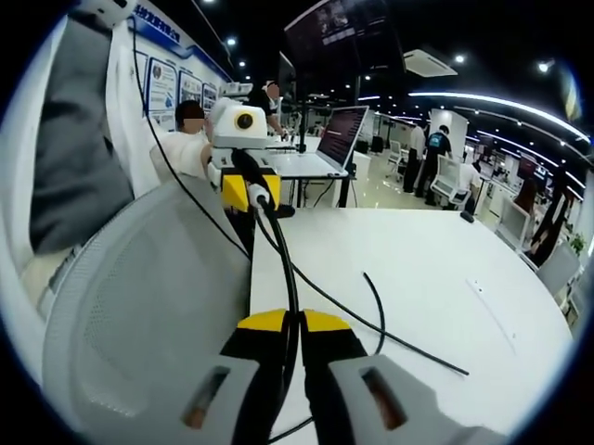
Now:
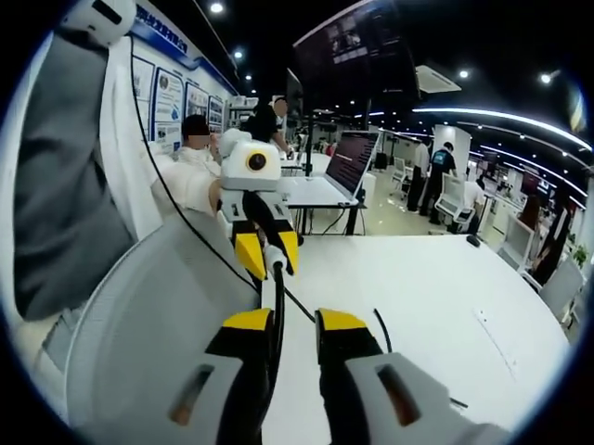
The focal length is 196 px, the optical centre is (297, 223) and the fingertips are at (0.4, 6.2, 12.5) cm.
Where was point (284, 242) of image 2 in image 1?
[267, 182]
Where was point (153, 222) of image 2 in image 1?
[152, 183]
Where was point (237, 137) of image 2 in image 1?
[227, 103]
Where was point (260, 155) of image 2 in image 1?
[247, 115]
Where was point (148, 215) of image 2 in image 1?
[148, 177]
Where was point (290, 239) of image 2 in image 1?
[273, 181]
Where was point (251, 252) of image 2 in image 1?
[236, 188]
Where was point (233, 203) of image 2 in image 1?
[222, 157]
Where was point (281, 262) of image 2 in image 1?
[264, 196]
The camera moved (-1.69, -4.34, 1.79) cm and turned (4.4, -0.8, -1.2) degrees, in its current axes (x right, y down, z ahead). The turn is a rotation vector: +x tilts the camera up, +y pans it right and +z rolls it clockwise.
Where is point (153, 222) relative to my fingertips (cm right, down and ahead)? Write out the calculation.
Match in image 1: (152, 183)
Lens distortion: too large to triangulate
Depth ≈ 22.6 cm
Right of the camera ≈ -20.6 cm
Down from the camera ≈ -0.1 cm
From the fingertips = (right, down, depth) - fingertips = (-20.6, -0.1, 22.6) - (0.4, 6.2, 12.5) = (-21.0, -6.3, 10.1) cm
Would the fingertips close on that exact spot? no
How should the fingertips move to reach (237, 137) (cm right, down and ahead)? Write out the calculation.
Match in image 1: (227, 103)
Lens distortion: too large to triangulate
Depth ≈ 21.8 cm
Right of the camera ≈ -7.4 cm
Down from the camera ≈ -10.6 cm
From the fingertips = (right, down, depth) - fingertips = (-7.4, -10.6, 21.8) - (0.4, 6.2, 12.5) = (-7.8, -16.8, 9.3) cm
Would the fingertips close on that exact spot? no
